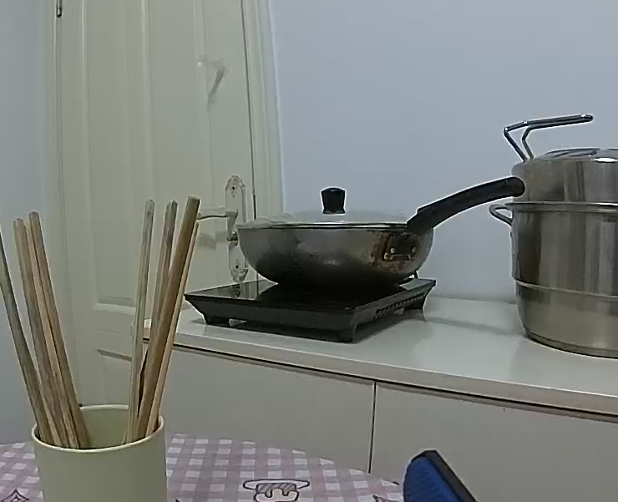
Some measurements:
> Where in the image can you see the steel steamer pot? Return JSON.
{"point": [607, 258]}
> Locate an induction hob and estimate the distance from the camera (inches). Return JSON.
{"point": [316, 309], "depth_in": 25.6}
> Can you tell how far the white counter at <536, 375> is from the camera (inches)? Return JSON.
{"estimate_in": 19.0}
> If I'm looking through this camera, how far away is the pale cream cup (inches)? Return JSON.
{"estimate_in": 9.1}
